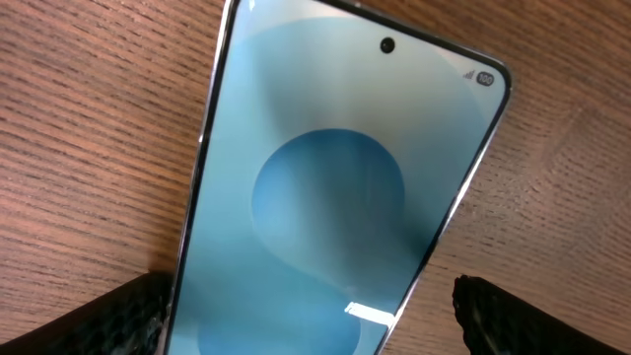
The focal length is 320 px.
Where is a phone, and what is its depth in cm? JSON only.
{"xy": [356, 106], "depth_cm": 7.8}
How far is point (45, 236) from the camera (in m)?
0.087
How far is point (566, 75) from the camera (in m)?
0.089
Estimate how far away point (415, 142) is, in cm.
8.4
